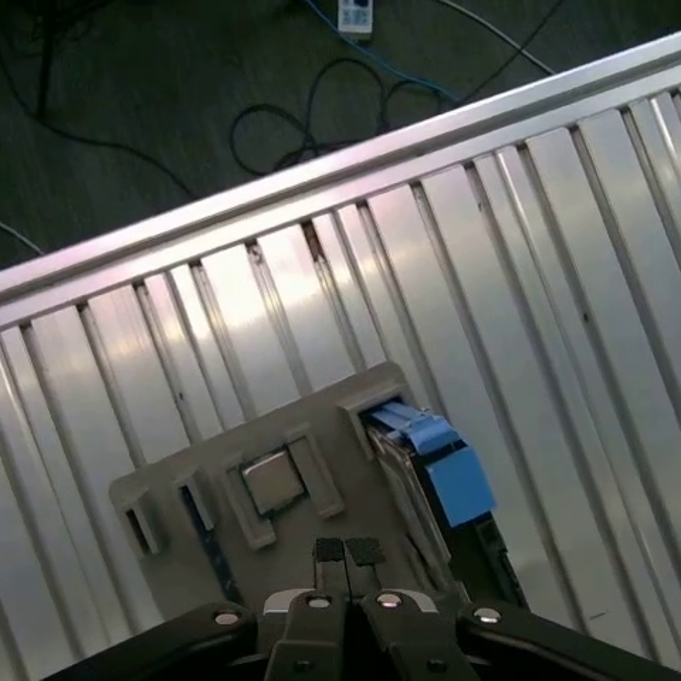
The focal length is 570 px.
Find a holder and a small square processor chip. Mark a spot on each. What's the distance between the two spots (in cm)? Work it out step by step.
Holder: at (183, 475), depth ~ 35.0 cm
Small square processor chip: at (278, 483), depth ~ 35.8 cm
Gap across the image ~ 5.9 cm
Depth gap = 35.8 - 35.0 = 0.8 cm
Distance = sqrt(gap across the image**2 + depth gap**2) = sqrt(5.9**2 + 0.8**2) = 6.0 cm
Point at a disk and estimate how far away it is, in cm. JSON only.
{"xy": [441, 470], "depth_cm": 21.8}
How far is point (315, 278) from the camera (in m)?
0.381
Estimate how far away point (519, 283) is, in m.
0.387
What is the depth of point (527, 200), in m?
0.389
